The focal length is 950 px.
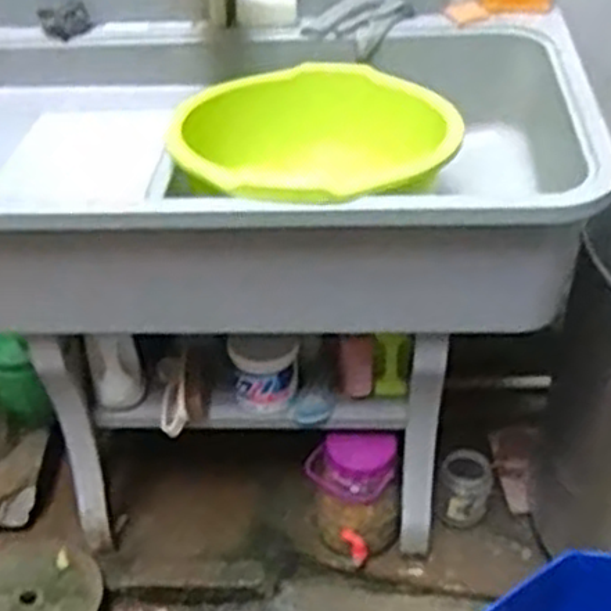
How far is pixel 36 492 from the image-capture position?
5.597ft

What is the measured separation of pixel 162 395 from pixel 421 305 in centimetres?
49.0

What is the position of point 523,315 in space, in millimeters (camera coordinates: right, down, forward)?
(286, 13, 1274)

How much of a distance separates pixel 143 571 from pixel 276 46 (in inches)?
34.66

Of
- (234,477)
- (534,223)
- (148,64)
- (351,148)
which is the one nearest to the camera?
(534,223)

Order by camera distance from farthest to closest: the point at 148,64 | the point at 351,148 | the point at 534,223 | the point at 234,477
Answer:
the point at 234,477 → the point at 148,64 → the point at 351,148 → the point at 534,223

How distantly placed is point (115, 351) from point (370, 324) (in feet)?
1.360

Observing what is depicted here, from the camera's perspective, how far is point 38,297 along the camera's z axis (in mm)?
1280

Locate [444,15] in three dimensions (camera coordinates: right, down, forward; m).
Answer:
(0.213, -0.446, 1.513)

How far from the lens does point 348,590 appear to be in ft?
5.183

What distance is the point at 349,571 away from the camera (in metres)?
1.610

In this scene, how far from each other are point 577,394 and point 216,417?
576mm

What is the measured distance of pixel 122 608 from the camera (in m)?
1.545

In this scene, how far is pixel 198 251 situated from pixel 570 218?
459mm

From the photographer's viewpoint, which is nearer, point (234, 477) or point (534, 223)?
point (534, 223)

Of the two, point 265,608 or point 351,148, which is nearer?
point 351,148

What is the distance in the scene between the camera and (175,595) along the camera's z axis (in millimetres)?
1548

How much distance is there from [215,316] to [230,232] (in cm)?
18.6

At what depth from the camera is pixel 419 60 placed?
1490 mm

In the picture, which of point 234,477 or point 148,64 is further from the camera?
point 234,477

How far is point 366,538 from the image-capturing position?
1.600m

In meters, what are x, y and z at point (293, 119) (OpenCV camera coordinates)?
(-0.019, -0.270, 1.407)

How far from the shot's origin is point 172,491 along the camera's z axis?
1765mm
